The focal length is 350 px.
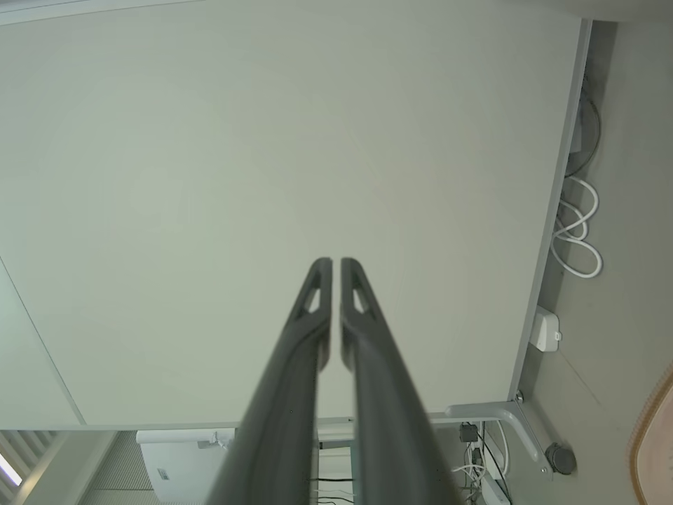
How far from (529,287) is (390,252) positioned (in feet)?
1.088

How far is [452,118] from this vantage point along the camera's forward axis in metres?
0.605

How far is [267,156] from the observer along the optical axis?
62.9 centimetres

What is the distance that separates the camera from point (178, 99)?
58.3 centimetres

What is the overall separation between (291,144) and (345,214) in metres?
0.166

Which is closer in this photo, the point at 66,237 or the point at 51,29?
the point at 51,29

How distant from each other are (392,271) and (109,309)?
0.643 meters

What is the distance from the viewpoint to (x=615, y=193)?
606mm

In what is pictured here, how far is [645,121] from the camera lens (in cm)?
52.8

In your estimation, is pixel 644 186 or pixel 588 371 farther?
pixel 588 371

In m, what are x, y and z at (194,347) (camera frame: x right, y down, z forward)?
(-0.340, 0.227, 0.821)

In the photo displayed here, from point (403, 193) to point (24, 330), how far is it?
0.942m

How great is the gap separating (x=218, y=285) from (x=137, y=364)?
0.327m

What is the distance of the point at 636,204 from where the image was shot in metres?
0.561

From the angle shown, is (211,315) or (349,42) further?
(211,315)

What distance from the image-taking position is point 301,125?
0.606 meters

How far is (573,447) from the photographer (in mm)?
765

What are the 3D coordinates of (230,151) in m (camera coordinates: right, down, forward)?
(-0.192, -0.183, 0.623)

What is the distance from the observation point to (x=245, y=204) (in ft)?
2.190

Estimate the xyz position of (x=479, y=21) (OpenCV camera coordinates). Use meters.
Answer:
(0.230, -0.373, 0.540)

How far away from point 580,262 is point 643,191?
0.677ft
